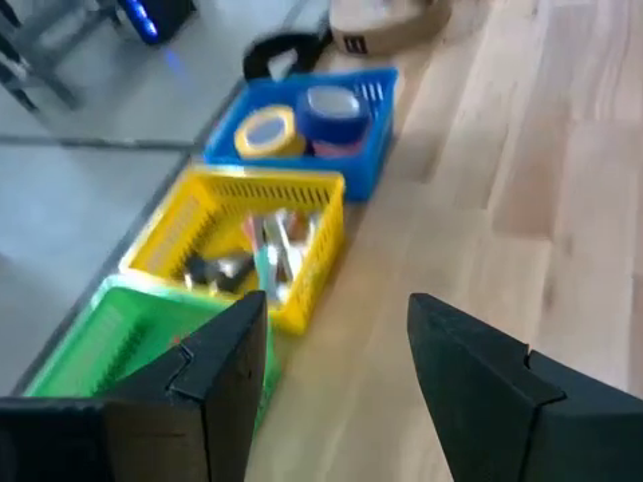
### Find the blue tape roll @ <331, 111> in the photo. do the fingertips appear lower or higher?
Lower.

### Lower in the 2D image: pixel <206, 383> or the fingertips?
Pixel <206, 383>.

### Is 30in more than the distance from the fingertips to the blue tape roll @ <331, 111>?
Yes.

